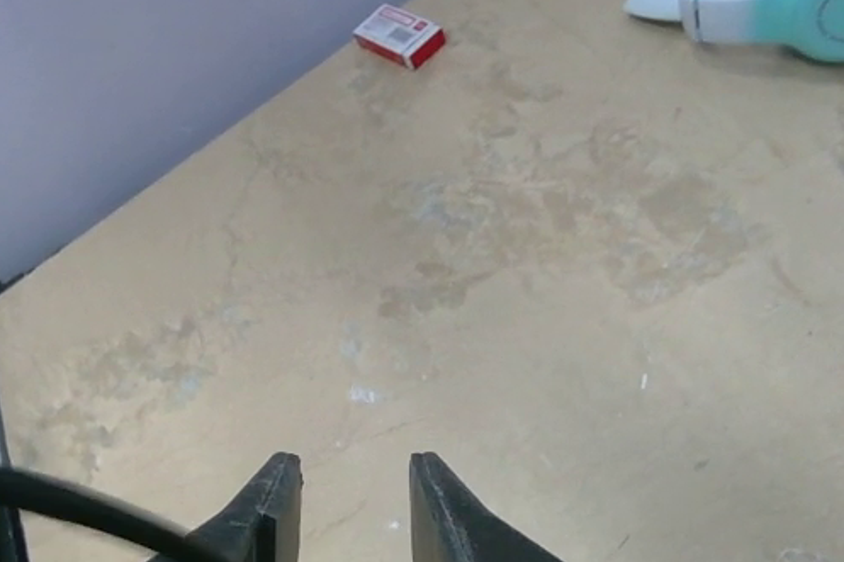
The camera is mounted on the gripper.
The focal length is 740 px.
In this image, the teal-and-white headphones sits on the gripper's right.
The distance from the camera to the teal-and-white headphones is 15.6 inches.
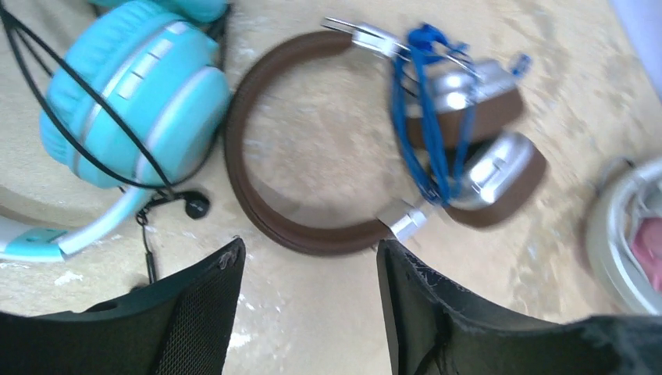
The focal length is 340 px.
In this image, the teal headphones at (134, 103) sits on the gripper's left.
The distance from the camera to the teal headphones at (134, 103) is 5.2 inches.
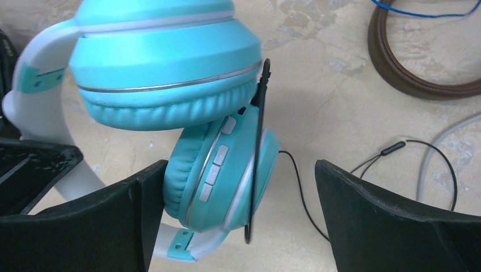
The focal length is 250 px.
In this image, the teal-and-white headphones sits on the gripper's left.
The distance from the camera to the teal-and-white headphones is 3.5 inches.
